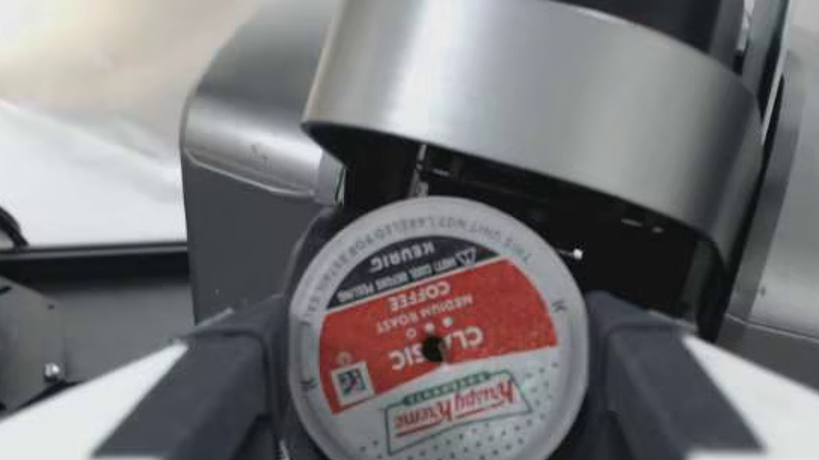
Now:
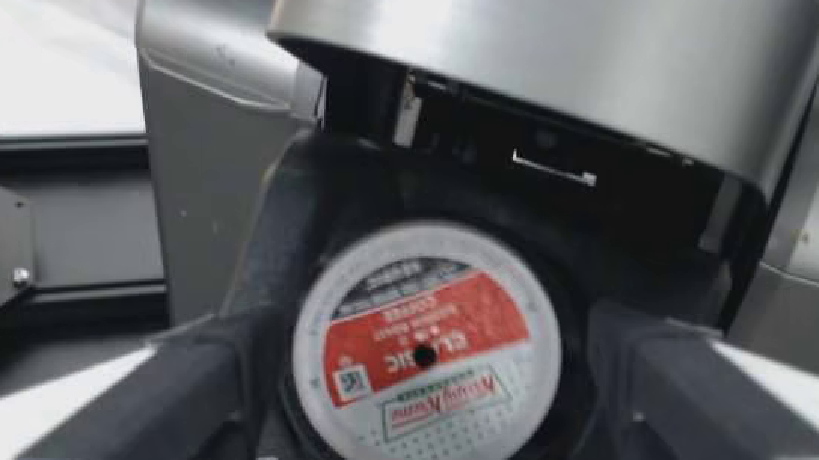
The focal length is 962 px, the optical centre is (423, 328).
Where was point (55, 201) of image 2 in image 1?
[84, 304]
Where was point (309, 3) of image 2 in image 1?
[338, 95]
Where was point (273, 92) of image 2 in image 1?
[300, 182]
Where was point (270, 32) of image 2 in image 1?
[303, 123]
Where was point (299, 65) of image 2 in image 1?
[323, 156]
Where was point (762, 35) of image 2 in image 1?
[699, 112]
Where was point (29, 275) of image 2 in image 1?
[60, 370]
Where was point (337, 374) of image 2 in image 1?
moved
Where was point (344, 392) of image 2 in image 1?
moved
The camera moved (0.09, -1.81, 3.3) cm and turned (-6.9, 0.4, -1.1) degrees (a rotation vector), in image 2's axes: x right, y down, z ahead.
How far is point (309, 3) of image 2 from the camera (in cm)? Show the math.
Same point in image 1: (338, 95)
Lens distortion: small
Without the rotation = (338, 95) rotated by (6.9, -0.4, 1.1) degrees = (334, -34)
Parallax in y = -34 - 3 = -37 px
Pixels from centre = -34 - 328 = -362 px
Depth = (focal length × move down - pixels from centre × move ahead) / parallax = (962 × (-1.81) - (-362) × 3.3) / (-37) = (-1741.22 - (-1194.6)) / (-37) = -546.62 / (-37) = 14.8 cm
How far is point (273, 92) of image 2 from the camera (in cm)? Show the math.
Same point in image 1: (300, 182)
Lens distortion: small
Without the rotation = (300, 182) rotated by (6.9, -0.4, 1.1) degrees = (294, 58)
Parallax in y = 58 - 92 = -34 px
Pixels from centre = 58 - 328 = -270 px
Depth = (focal length × move down - pixels from centre × move ahead) / parallax = (962 × (-1.81) - (-270) × 3.3) / (-34) = (-1741.22 - (-891)) / (-34) = -850.22 / (-34) = 25.0 cm
